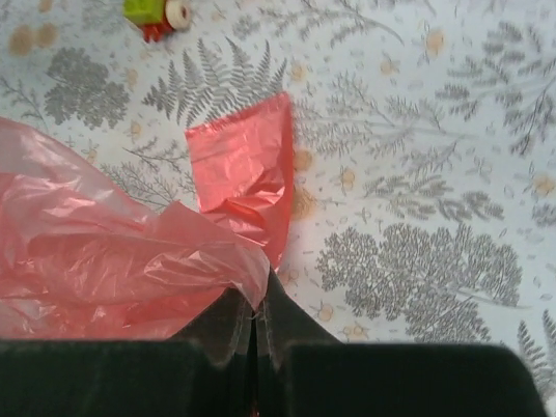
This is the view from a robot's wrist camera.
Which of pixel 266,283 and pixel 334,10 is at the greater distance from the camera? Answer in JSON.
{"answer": "pixel 334,10"}
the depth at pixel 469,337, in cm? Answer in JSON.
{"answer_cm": 31.7}
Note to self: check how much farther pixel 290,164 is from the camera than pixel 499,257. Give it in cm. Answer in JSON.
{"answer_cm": 5.2}
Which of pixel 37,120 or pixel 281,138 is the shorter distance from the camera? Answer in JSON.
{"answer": "pixel 281,138"}
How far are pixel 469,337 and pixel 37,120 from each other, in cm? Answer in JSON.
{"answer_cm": 49.9}
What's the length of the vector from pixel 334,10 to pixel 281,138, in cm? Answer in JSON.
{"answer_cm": 12.3}
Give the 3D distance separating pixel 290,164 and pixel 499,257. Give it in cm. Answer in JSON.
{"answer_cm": 18.3}
